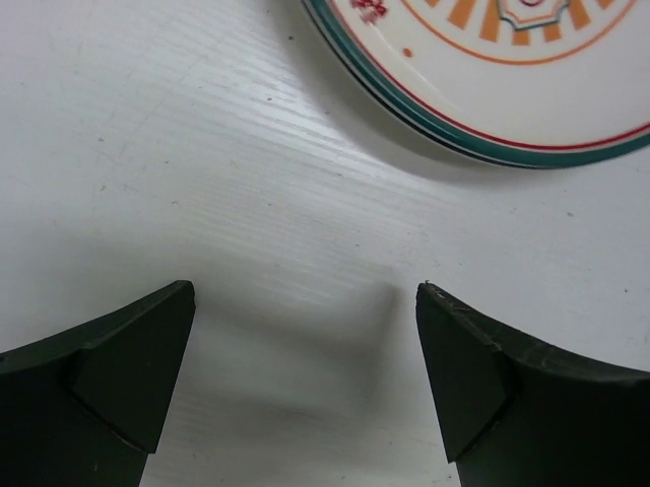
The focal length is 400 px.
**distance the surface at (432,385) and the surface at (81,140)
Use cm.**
14.7

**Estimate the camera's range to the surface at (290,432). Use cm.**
16.5

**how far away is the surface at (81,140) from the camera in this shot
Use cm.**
14.0

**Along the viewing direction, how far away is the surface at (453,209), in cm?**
16.4

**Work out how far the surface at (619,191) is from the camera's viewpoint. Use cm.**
17.6

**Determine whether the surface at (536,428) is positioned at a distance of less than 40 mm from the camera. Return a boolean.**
false

